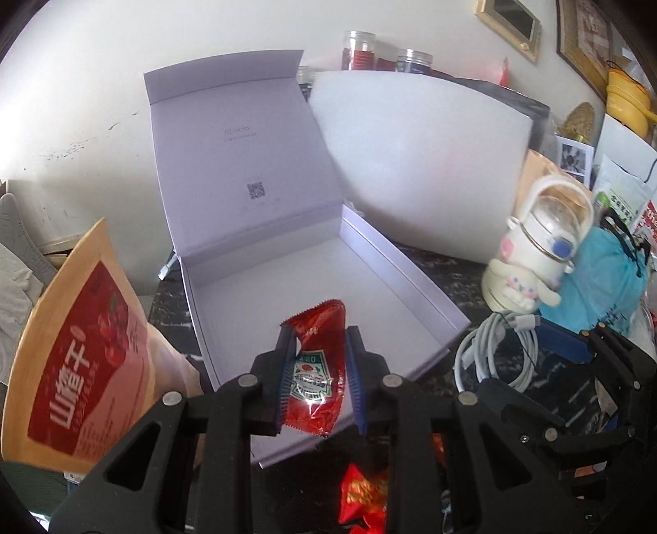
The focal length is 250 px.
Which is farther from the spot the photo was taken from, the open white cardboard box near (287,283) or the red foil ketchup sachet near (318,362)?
That's the open white cardboard box.
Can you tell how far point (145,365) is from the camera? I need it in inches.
Maybe 5 in.
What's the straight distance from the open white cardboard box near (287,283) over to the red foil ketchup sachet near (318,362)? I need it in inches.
That's roughly 8 in.
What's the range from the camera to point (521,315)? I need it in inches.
Roughly 5 in from the viewpoint.
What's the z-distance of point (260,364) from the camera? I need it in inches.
The camera is 4 in from point (260,364).
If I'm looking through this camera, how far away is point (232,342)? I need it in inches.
The camera is 10 in from point (232,342).
